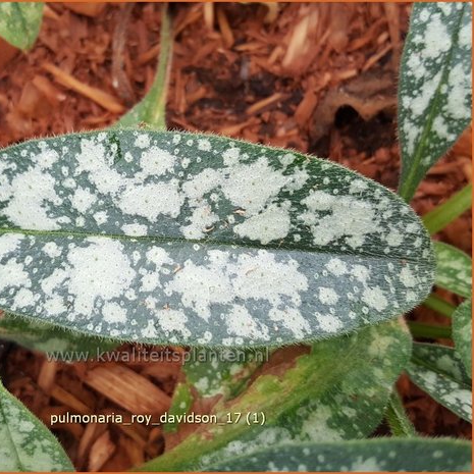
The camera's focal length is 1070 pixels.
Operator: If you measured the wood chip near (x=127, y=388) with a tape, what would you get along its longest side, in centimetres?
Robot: I'd guess 2.9 centimetres.
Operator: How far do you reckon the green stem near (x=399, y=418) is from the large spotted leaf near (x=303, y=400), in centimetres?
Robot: About 2.9 centimetres, straight-line.
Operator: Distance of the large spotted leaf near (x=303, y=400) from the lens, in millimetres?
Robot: Around 303 millimetres.
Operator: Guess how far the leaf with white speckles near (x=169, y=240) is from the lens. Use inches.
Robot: Its depth is about 11.3 inches.
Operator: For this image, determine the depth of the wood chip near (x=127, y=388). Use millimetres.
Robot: 350 millimetres, roughly.
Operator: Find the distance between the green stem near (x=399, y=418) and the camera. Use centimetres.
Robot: That's 30.6 centimetres.
